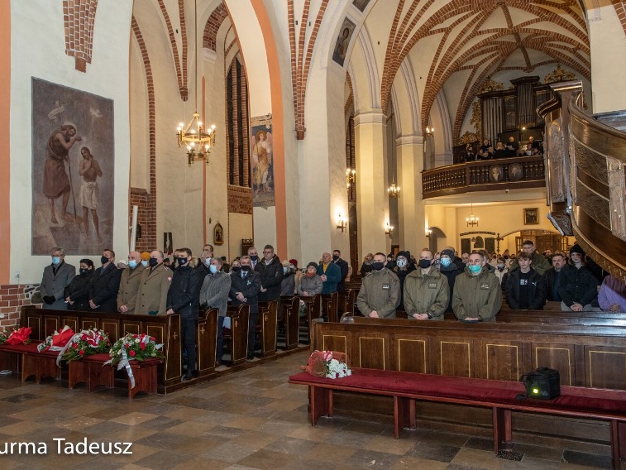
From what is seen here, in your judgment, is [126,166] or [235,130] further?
[235,130]

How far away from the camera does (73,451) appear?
473 cm

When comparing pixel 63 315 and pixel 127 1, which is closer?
pixel 63 315

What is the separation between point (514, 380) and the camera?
4986mm

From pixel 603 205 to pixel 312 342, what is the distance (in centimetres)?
312

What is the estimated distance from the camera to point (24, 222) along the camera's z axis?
8.13m

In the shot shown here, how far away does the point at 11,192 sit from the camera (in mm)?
7998

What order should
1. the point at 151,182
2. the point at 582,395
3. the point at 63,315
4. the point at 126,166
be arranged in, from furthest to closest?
the point at 151,182, the point at 126,166, the point at 63,315, the point at 582,395

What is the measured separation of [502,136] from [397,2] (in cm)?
1014

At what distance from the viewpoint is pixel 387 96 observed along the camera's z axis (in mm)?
17351

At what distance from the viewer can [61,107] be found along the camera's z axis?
877cm

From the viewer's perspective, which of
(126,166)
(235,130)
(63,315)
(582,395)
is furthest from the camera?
(235,130)

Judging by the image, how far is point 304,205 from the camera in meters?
13.9

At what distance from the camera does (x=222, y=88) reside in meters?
17.0

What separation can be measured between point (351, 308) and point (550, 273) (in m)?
4.42

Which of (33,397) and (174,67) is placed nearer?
(33,397)

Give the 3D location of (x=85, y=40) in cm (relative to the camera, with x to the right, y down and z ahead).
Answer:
(-372, -317, 911)

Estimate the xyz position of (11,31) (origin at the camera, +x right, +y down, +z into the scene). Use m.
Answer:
(-4.37, -2.95, 8.08)

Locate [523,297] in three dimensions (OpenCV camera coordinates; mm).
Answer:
(2837, 840, 7551)

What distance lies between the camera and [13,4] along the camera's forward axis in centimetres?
814

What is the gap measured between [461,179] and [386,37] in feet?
19.7

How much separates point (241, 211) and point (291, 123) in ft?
20.4

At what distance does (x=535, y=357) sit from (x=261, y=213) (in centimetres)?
932
